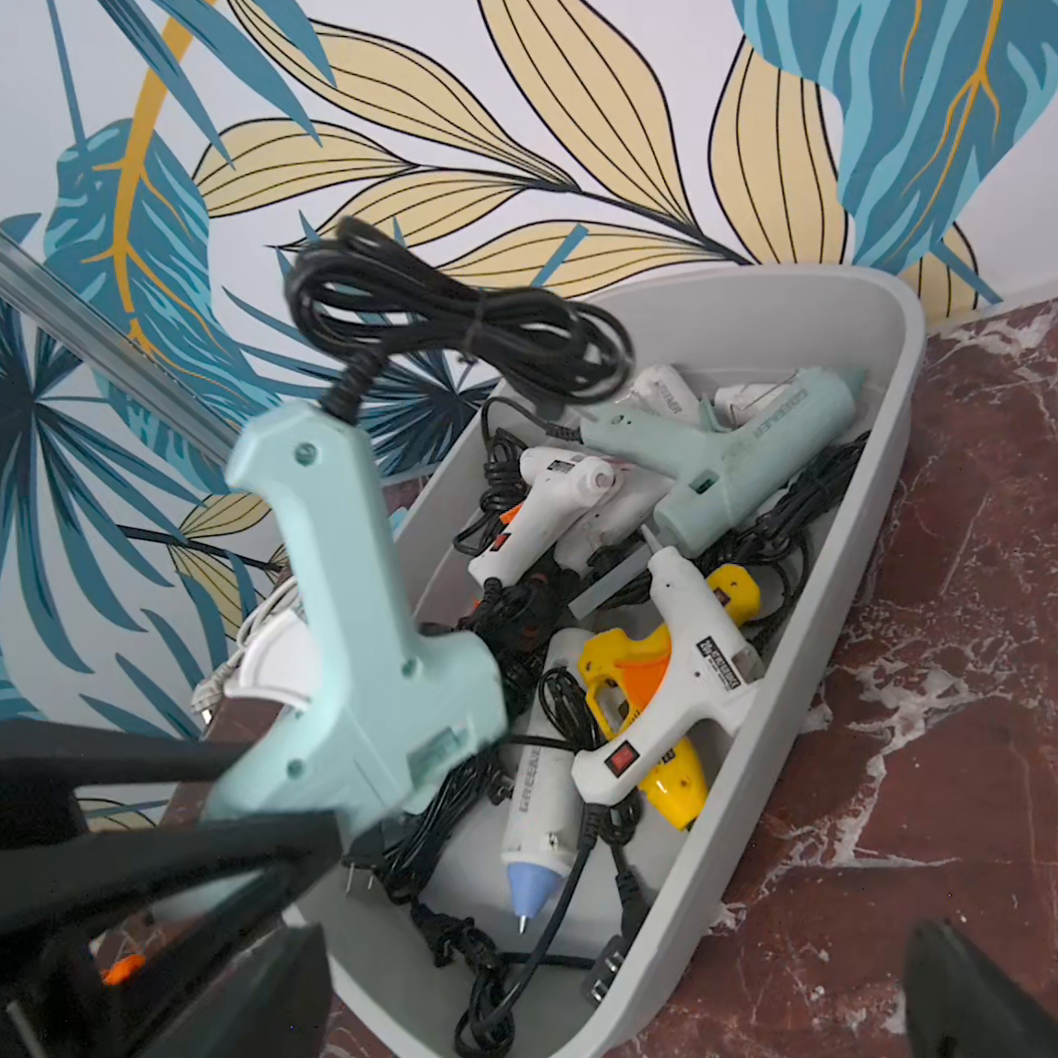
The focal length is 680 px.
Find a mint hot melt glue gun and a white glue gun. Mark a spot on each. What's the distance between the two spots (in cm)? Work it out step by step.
Mint hot melt glue gun: pixel (362, 752), depth ≈ 19.3 cm
White glue gun: pixel (709, 686), depth ≈ 34.1 cm
Offset across the image ≈ 12.1 cm
Depth offset = 34.1 - 19.3 = 14.8 cm
Distance = √(offset across the image² + depth offset²) = √(12.1² + 14.8²) = 19.1 cm
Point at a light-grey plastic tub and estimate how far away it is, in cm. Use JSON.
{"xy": [736, 327], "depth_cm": 49.9}
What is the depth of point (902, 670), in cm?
36.7
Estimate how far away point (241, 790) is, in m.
0.191
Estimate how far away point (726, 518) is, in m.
0.400
